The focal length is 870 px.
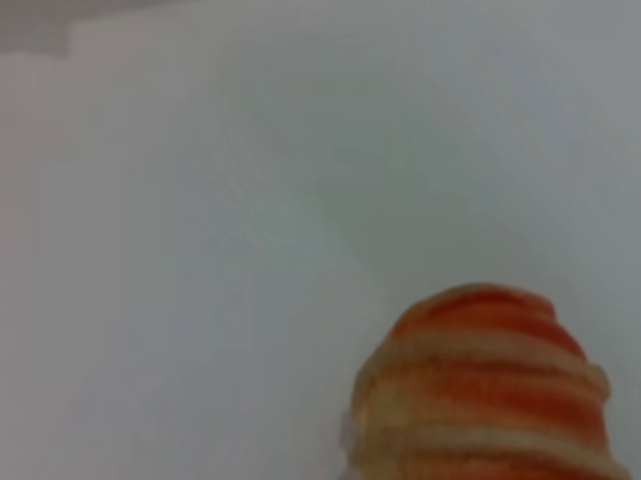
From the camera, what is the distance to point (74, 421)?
0.19 meters

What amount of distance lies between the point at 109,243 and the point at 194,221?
0.073 ft

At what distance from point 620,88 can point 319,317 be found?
5.47 inches

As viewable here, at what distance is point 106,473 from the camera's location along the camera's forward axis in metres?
0.19

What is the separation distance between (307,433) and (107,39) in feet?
0.39

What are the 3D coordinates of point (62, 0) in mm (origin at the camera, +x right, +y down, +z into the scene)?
(-70, -65, 237)

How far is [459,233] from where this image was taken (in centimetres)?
24.6

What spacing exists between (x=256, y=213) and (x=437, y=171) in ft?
0.19

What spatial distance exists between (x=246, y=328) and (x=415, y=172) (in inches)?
2.80

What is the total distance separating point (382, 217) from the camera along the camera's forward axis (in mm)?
240

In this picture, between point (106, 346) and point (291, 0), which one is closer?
point (106, 346)

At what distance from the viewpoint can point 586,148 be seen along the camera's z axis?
27.5cm

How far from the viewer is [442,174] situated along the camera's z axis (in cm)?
25.3

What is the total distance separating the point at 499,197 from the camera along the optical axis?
0.26 meters

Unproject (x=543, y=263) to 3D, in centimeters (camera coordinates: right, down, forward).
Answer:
(6.3, 0.7, 25.0)

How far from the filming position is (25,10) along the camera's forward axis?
23.2 cm

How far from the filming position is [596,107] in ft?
0.93

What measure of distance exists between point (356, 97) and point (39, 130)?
90mm

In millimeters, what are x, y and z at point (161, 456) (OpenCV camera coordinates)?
(-35, 48, 195)
